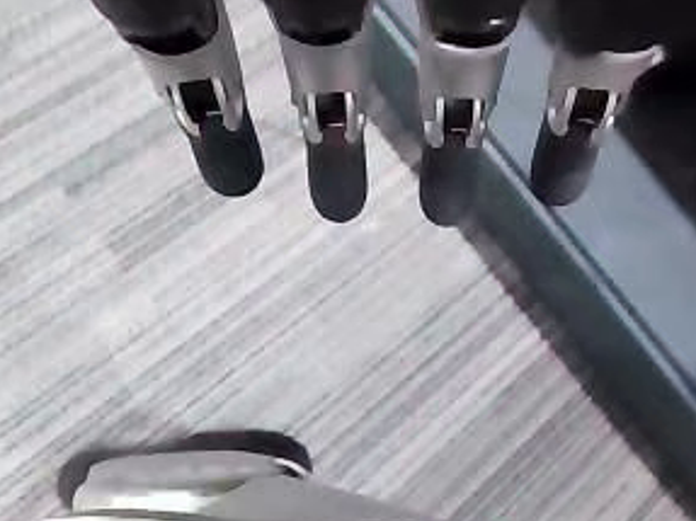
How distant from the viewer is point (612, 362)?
2.016 feet

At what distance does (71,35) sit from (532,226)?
411mm

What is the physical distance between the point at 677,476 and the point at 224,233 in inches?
18.10

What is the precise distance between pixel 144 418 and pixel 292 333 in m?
0.135

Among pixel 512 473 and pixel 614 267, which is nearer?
pixel 614 267

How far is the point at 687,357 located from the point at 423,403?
0.712ft

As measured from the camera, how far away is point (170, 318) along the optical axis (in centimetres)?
60.6

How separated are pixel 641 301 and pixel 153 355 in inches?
15.16

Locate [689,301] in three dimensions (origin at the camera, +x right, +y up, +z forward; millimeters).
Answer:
(270, -31, 558)

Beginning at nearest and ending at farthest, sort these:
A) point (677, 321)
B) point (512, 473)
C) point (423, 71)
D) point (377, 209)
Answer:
point (423, 71)
point (677, 321)
point (512, 473)
point (377, 209)

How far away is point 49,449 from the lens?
0.558 m

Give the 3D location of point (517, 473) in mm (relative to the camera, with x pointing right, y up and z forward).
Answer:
(148, -184, 606)

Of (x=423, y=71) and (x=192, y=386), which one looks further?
(x=192, y=386)

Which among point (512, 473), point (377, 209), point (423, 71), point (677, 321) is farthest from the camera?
point (377, 209)

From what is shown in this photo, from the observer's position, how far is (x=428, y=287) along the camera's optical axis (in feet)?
2.134

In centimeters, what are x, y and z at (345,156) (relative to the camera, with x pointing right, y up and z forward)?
(0.0, 2.2, 16.7)

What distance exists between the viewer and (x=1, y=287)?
23.33 inches

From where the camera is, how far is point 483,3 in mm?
104

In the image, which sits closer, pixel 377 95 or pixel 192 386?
pixel 192 386

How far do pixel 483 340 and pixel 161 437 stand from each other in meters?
0.283

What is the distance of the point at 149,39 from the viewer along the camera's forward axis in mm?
124

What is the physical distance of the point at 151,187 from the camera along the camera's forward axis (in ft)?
2.097

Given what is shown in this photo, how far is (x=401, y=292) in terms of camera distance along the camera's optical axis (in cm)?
64.4
